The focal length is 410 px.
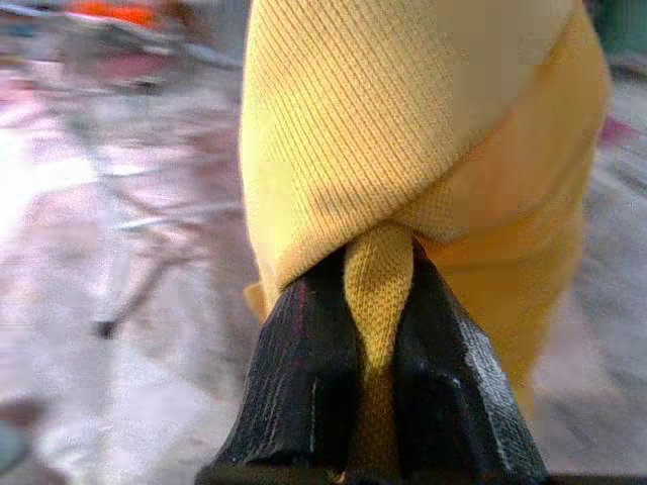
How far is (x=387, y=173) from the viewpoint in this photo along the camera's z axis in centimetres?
6.5

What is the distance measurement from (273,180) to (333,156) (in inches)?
0.56

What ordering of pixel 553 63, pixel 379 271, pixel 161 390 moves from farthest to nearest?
pixel 161 390
pixel 553 63
pixel 379 271

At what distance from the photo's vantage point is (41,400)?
817 mm

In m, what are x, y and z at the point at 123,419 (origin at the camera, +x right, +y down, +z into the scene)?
(-0.389, 0.352, 0.795)

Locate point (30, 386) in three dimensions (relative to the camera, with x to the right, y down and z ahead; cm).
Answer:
(-59.6, 30.0, 83.3)

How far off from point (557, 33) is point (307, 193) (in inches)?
2.72

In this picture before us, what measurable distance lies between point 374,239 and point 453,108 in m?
0.025

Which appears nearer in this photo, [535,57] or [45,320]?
[535,57]

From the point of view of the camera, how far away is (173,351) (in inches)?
34.73

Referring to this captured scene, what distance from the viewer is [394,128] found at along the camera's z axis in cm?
6.5

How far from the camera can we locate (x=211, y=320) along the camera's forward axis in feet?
3.058

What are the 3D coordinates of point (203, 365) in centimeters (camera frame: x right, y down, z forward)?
(-25.4, 26.6, 86.3)

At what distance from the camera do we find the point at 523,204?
0.319 ft

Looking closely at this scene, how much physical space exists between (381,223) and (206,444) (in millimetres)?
832

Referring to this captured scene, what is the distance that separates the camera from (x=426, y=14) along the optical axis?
65 millimetres

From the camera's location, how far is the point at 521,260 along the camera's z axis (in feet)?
0.373

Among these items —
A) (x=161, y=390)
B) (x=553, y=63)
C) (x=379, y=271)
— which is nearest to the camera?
(x=379, y=271)

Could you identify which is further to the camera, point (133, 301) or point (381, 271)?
point (133, 301)

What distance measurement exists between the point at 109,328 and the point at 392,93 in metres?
1.003

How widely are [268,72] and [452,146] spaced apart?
35 mm

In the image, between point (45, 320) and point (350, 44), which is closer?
point (350, 44)

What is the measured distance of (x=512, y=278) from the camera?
0.116 meters
